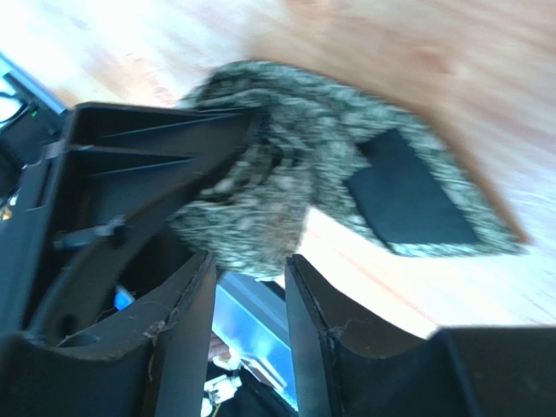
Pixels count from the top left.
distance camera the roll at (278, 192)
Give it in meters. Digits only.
0.171
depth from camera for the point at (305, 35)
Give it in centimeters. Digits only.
14.1
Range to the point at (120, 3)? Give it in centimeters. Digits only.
21.2
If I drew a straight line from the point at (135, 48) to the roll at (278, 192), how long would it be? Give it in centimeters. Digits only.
13.4
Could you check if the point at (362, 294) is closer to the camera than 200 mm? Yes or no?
No.
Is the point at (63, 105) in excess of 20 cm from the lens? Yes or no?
Yes.
